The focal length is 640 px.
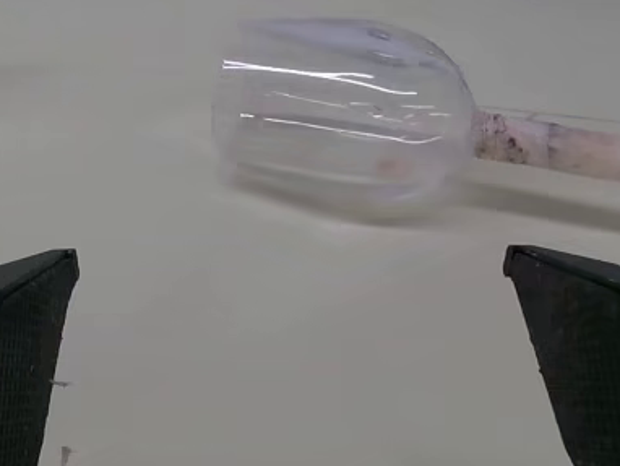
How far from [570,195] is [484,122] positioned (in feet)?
0.150

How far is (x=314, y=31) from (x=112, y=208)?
4.21 inches

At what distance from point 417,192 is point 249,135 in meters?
0.071

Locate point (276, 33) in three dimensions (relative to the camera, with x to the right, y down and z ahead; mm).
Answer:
(-13, -81, 258)

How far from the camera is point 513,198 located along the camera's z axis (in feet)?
0.848

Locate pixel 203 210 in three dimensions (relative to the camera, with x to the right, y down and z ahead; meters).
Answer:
(-0.041, -0.009, 0.248)

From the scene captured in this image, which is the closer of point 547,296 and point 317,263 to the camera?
point 547,296

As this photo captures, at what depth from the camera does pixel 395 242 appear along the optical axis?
0.778 feet

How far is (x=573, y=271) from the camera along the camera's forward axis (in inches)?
3.57

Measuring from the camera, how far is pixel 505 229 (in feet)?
0.804

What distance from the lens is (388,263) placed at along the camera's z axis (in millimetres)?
229

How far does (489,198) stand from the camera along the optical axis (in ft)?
0.846

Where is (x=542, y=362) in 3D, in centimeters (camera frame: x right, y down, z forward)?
(3.4, 1.9, 9.9)

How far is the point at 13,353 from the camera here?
0.073m

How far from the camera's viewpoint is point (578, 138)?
247 mm

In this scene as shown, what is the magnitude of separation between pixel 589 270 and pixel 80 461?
0.129 m

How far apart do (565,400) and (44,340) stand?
0.071m

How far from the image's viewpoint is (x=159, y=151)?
278mm

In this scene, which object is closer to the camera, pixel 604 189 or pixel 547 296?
pixel 547 296
